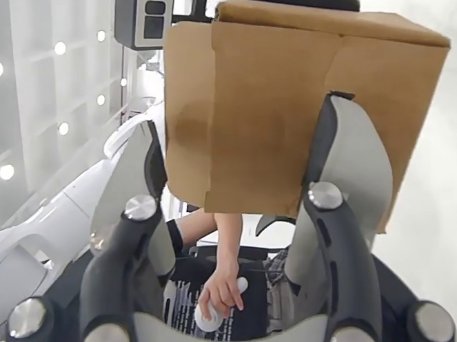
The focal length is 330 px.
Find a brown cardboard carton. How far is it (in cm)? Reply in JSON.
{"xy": [250, 77], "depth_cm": 11.2}
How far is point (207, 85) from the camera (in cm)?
11.4
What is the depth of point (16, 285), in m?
0.440
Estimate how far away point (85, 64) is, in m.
5.916
